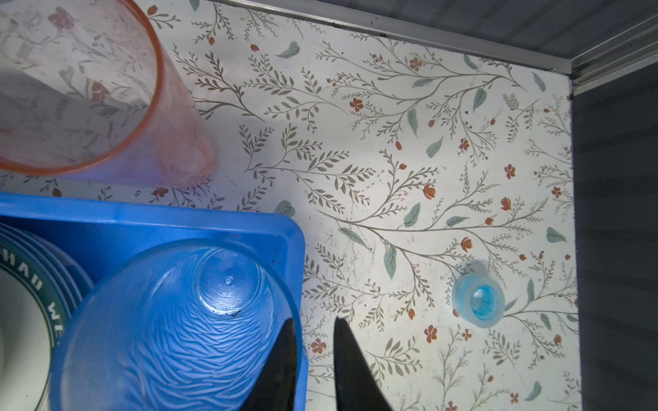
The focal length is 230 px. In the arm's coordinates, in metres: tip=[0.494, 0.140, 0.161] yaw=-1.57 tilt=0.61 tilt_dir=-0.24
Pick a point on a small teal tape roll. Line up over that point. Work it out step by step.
Small teal tape roll: at (478, 302)
Going straight down, the gripper lands at: (300, 297)
Offset right in the image ~ 0.212 m
Offset up in the image ~ -0.038 m
Image right, in the arm's axes = (cos(yaw), sin(yaw)) = (cos(-1.57), sin(-1.57)) = (0.001, -1.000)
Image up, in the arm's axes = (-sin(yaw), cos(yaw)) = (1.000, 0.001)
Move = offset right * image right + offset up * image up = 0.212 * (0.001, -1.000) + (-0.038) * (1.000, 0.001) = (-0.038, -0.212) m
Target = tip + move = (0.494, 0.140) + (-0.038, -0.212) = (0.456, -0.072) m
Length of the move = sqrt((-0.038)**2 + (-0.212)**2) = 0.215 m
Lined up to begin with (within 0.02 m)? 0.215 >= 0.02, so no
